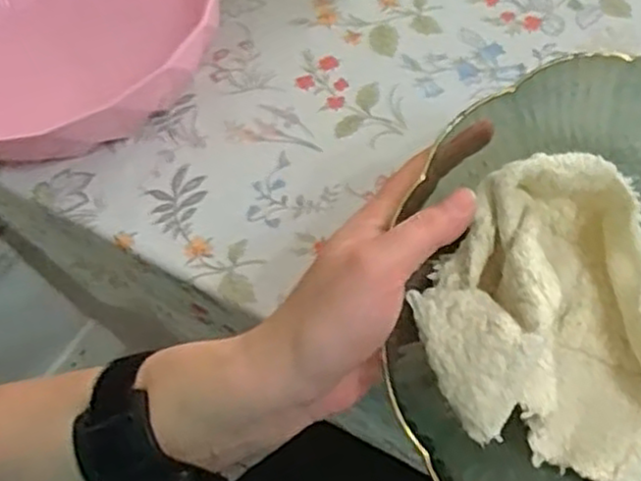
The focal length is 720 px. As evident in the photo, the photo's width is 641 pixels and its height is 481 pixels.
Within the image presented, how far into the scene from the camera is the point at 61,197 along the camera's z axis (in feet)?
1.687

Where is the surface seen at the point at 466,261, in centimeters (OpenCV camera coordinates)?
(7.1, 1.0, 34.6)

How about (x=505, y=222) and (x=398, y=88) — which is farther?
(x=398, y=88)

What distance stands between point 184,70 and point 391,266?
255 mm

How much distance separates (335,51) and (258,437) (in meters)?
0.304

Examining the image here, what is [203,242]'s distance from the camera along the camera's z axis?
470mm

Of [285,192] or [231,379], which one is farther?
[285,192]

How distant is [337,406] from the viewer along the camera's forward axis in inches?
13.10

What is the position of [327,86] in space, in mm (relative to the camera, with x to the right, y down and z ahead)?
(5, -110, 517)

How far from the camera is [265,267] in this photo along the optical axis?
1.483 feet

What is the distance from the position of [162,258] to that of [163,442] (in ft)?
0.543

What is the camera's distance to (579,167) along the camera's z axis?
32.2 cm

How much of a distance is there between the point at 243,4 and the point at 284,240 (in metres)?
0.228

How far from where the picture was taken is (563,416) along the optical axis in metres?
0.351

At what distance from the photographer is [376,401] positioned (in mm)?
495

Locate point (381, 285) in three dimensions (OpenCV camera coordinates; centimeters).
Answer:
(2.5, 1.8, 29.8)

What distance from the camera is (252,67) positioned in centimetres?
54.3

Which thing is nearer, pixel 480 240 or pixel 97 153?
pixel 480 240

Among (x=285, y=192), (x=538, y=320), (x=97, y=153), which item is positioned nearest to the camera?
(x=538, y=320)

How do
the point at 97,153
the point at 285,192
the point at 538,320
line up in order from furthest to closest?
the point at 97,153 → the point at 285,192 → the point at 538,320

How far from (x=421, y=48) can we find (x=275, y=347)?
0.940 feet

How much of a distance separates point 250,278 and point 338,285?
0.154 m

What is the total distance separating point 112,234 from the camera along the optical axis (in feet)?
1.598
